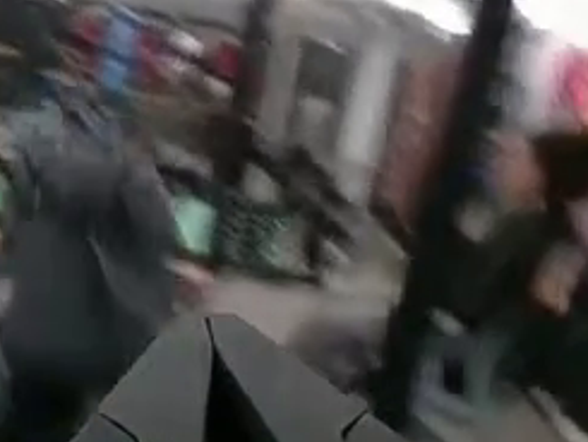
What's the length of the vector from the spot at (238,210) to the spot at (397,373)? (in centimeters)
146
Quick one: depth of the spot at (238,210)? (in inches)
87
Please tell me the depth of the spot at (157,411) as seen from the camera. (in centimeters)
7
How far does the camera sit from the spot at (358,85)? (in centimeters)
364
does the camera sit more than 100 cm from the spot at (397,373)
No
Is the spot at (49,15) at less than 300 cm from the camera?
No
